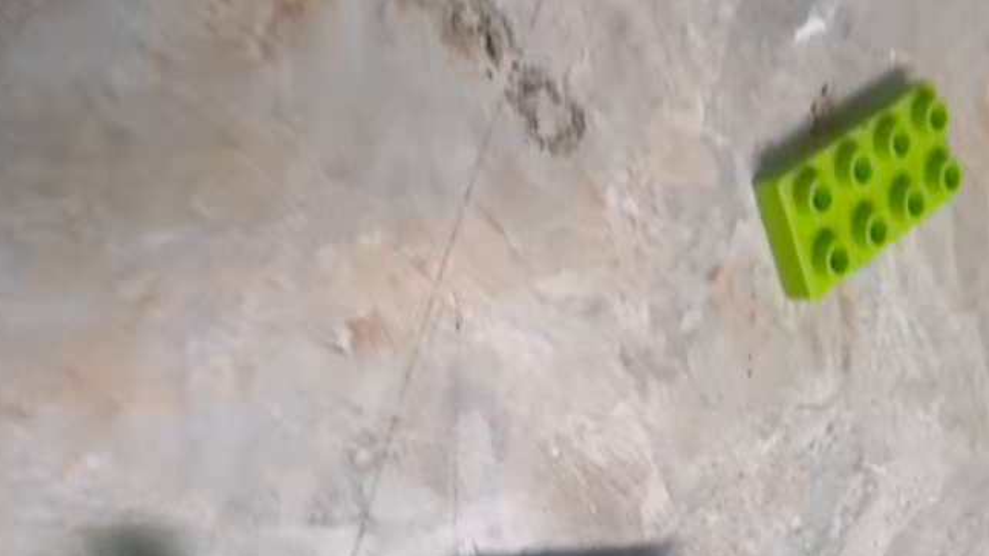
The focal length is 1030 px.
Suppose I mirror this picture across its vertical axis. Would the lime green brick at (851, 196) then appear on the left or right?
Left
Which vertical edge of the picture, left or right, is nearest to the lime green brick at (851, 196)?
Right
